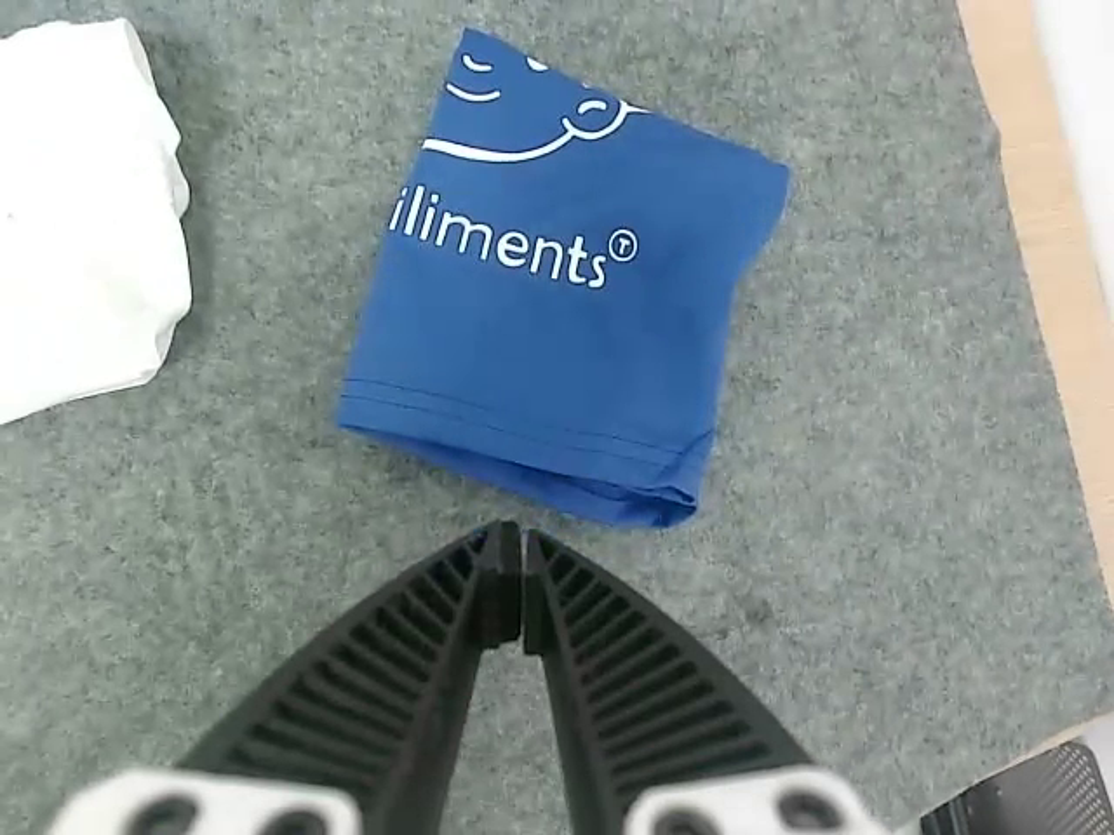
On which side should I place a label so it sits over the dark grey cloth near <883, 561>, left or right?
right

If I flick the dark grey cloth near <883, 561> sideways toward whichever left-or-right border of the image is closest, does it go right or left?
right

